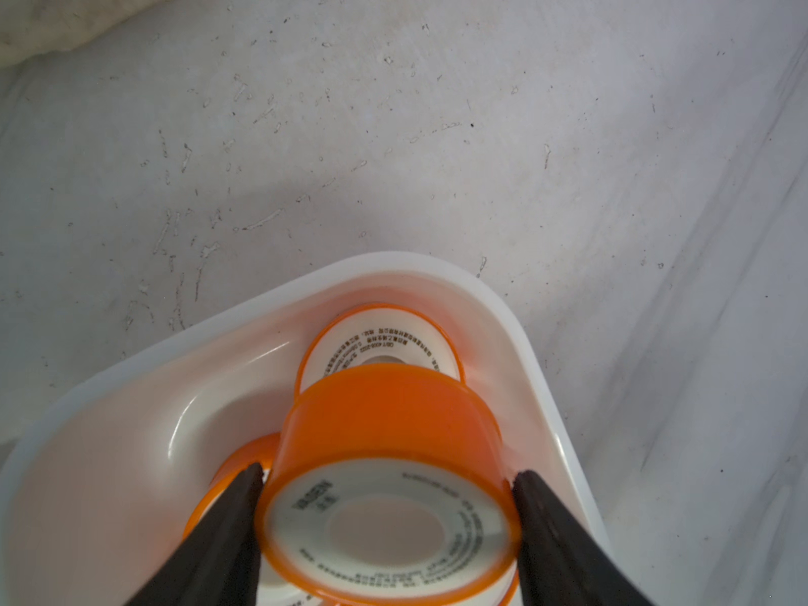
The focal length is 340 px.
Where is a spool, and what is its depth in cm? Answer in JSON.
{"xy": [390, 474], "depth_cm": 7.5}
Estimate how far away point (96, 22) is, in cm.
13.8
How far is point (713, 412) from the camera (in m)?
0.205
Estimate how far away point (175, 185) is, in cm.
15.3
